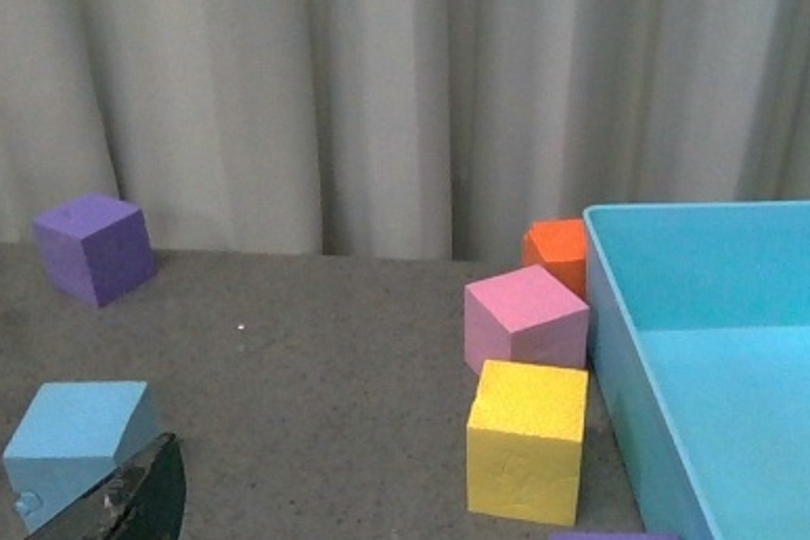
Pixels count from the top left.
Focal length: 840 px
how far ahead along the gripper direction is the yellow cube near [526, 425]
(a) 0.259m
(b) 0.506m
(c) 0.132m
a
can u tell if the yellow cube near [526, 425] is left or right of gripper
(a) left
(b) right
b
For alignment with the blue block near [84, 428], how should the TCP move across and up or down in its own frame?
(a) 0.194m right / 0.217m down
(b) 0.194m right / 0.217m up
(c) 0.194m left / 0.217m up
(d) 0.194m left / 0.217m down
d
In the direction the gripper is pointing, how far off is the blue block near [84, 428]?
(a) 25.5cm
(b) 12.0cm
a
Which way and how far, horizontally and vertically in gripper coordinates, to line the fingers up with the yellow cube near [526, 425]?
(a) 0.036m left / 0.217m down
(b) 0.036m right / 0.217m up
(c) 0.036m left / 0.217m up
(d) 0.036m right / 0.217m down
d
